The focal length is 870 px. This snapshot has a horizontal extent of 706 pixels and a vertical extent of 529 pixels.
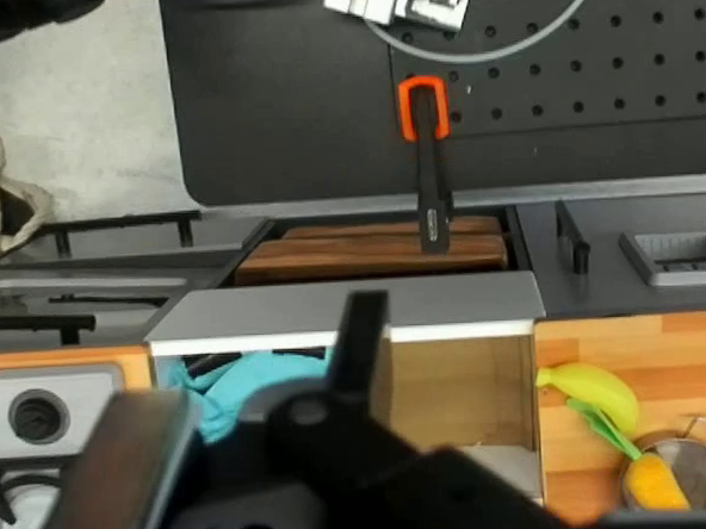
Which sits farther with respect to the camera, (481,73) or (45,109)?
(45,109)

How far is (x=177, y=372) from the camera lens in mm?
847

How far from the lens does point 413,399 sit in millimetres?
857

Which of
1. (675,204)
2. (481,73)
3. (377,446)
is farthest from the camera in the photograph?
(675,204)

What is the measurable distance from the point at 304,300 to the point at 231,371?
0.112 m

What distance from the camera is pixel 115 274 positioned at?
3.720 feet

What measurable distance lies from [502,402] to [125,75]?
0.790 meters

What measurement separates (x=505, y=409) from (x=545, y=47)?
0.462 metres

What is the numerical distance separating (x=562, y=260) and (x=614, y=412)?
265mm

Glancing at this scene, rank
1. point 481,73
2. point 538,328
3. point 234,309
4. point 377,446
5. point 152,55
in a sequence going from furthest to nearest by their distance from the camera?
point 152,55, point 234,309, point 538,328, point 481,73, point 377,446

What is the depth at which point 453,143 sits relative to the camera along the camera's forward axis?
20.33 inches

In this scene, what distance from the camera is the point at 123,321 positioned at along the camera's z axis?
91.5 cm

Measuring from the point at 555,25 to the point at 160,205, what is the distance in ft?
3.265

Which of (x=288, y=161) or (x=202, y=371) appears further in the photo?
(x=202, y=371)

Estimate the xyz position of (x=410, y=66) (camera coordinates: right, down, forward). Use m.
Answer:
(0.034, -0.117, 0.509)

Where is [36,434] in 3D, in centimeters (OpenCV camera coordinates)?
(-27.1, 14.7, 81.9)

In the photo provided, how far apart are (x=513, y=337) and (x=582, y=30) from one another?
0.398 metres

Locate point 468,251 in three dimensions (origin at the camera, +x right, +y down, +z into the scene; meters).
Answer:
(0.136, -0.015, 1.025)

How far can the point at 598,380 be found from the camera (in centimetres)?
71.0

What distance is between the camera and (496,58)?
1.611 ft

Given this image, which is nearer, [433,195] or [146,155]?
[433,195]

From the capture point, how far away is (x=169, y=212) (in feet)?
4.540

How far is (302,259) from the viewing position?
108.2cm
